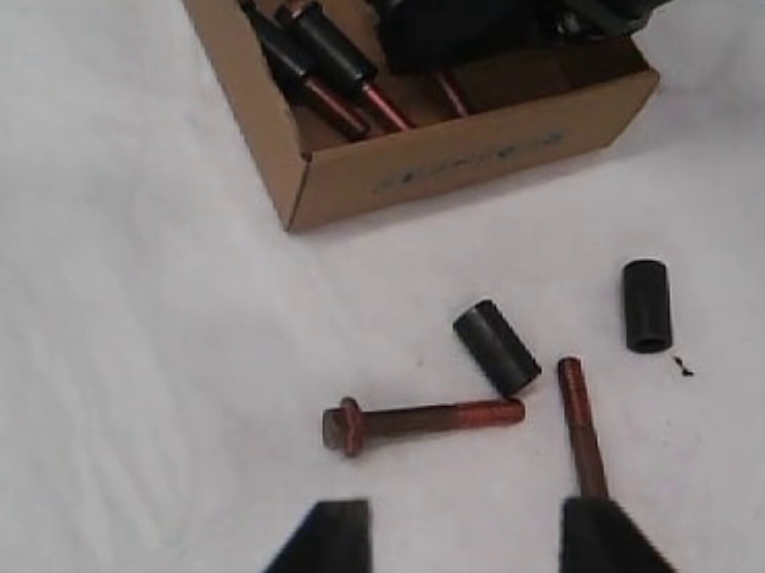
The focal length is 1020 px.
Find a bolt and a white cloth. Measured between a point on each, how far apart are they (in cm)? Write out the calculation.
Bolt: at (350, 429), depth ≈ 33.6 cm
White cloth: at (69, 352), depth ≈ 33.5 cm
Gap across the image ≈ 9.5 cm
Depth gap = 33.6 - 33.5 = 0.1 cm
Straight-line distance = sqrt(gap across the image^2 + depth gap^2) = sqrt(9.5^2 + 0.1^2) = 9.5 cm
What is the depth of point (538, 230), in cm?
41.0
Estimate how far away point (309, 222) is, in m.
0.371
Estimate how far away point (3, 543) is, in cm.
30.7
